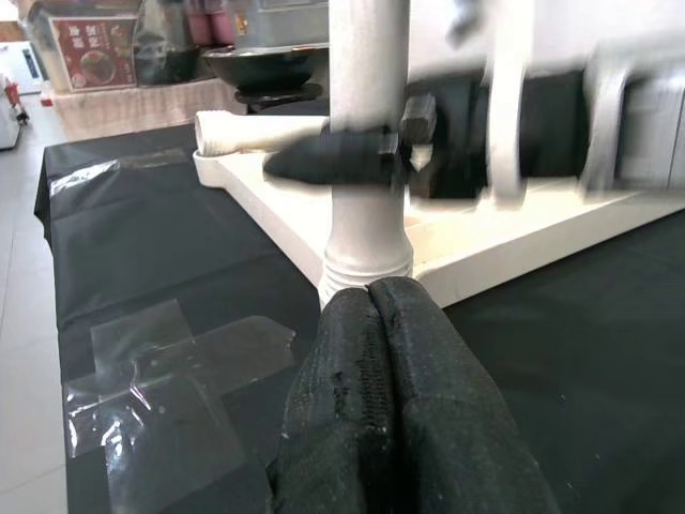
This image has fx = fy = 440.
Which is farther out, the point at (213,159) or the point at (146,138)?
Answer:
the point at (146,138)
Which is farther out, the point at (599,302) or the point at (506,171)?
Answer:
the point at (599,302)
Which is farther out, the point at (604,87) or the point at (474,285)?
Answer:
the point at (474,285)
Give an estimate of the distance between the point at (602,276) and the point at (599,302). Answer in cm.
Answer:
I'd say 3.5 cm.
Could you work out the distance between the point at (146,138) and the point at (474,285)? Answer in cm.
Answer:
About 60.5 cm.
